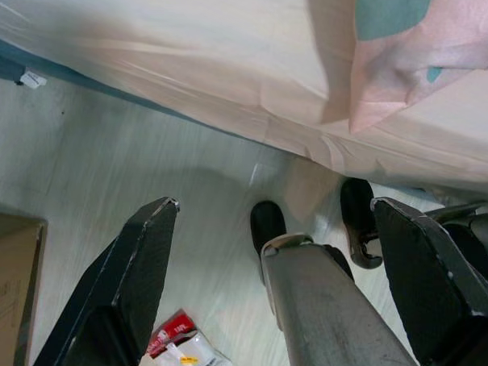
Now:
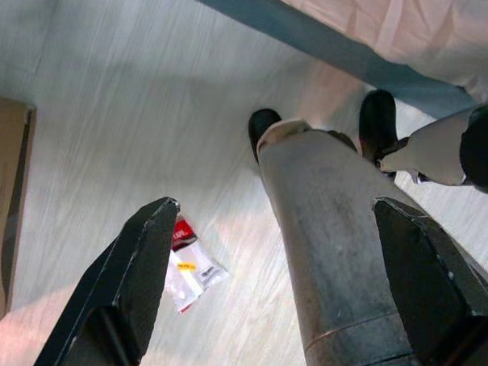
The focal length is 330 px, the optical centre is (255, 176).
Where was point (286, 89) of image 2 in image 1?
[270, 186]
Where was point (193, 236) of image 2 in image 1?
[195, 329]
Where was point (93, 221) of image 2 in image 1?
hidden
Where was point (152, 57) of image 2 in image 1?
[146, 170]
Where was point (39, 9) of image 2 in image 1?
[50, 140]
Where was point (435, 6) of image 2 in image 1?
[366, 156]
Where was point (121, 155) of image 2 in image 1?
hidden
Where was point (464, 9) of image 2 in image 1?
[388, 161]
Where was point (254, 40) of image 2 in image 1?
[236, 146]
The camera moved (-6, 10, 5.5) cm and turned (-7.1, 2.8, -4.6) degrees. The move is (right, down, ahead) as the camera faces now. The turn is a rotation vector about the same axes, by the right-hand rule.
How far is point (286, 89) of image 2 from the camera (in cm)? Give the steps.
Match in image 1: (270, 186)
Lens distortion: small
Without the rotation = (270, 186) rotated by (7.1, -2.8, 4.6) degrees = (255, 146)
Disparity in y = 146 - 89 = 57 px
Pixels from centre = 146 - 176 = -30 px
Depth = (focal length * move down - pixels from centre * move ahead) / disparity = (330 * 10 - (-30) * 5.5) / 57 = (3300 - (-165)) / 57 = 3465 / 57 = 60.8 cm
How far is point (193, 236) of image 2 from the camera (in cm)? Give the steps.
Match in image 1: (195, 329)
Lens distortion: small
Without the rotation = (195, 329) rotated by (7.1, -2.8, 4.6) degrees = (171, 278)
Disparity in y = 278 - 236 = 42 px
Pixels from centre = 278 - 176 = 102 px
Depth = (focal length * move down - pixels from centre * move ahead) / disparity = (330 * 10 - 102 * 5.5) / 42 = (3300 - 561) / 42 = 2739 / 42 = 65.2 cm
